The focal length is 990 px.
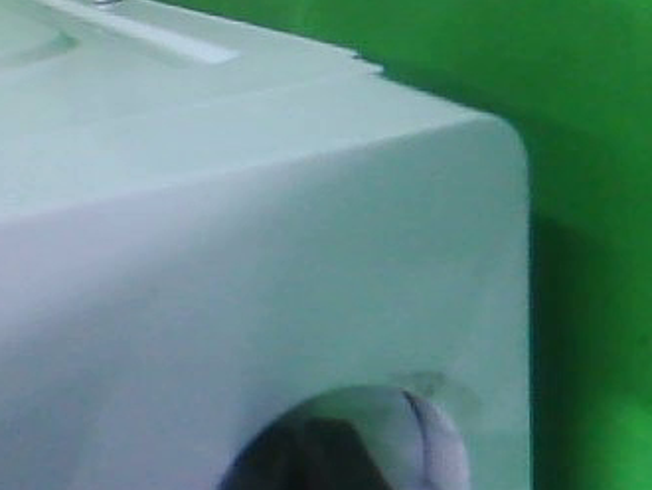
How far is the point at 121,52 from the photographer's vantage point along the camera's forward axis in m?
0.170

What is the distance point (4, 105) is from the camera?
0.133m

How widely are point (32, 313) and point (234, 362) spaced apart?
2.2 centimetres

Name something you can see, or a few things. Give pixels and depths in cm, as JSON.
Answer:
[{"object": "round button", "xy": [433, 471], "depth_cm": 12.1}]

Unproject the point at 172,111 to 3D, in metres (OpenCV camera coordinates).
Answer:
(-0.019, -0.017, 0.124)

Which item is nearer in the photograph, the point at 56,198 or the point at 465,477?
the point at 56,198

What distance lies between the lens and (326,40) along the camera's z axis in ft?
0.579

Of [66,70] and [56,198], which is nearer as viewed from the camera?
[56,198]

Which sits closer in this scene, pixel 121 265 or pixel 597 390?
pixel 121 265

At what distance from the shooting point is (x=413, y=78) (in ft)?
0.501

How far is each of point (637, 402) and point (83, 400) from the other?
6.5 centimetres

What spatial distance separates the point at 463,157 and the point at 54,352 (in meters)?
0.049

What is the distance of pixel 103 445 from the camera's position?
0.098m

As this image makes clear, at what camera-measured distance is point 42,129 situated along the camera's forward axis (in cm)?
11.9

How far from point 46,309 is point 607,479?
75 mm

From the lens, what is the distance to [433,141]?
0.109 meters

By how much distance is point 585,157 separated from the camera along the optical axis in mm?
121

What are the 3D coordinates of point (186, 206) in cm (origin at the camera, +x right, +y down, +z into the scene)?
(-1.4, -0.4, 9.6)
